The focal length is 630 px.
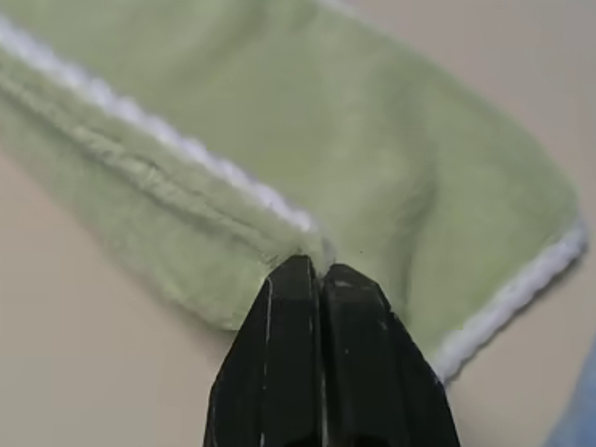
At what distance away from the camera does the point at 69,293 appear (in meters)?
0.206

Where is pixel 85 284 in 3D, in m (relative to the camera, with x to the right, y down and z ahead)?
(-0.072, 0.021, 0.209)

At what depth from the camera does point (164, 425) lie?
0.617ft

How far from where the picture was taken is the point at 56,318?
20.2 cm

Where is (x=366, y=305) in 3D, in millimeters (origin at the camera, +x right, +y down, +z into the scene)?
(11, 13, 105)

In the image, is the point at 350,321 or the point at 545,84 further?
the point at 545,84

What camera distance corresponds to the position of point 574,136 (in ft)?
0.942

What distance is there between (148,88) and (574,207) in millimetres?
172

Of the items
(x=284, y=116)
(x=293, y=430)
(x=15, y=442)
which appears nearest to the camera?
(x=293, y=430)

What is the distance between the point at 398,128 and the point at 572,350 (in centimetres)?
9.8

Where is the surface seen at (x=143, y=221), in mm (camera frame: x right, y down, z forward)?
(-50, 0, 200)

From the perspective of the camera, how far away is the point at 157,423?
0.188 meters

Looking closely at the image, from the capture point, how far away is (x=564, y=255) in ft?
0.770

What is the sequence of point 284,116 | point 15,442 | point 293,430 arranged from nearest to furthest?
point 293,430, point 15,442, point 284,116

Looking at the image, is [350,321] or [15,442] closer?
[350,321]

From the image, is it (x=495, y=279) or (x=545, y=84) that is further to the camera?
(x=545, y=84)

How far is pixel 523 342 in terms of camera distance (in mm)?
217

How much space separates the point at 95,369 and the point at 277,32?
16.4 centimetres

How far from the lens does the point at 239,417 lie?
84 mm

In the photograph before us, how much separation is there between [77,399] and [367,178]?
0.397 ft

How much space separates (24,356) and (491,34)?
10.72 inches

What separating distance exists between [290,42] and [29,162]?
0.397ft

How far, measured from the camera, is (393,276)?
0.204 m
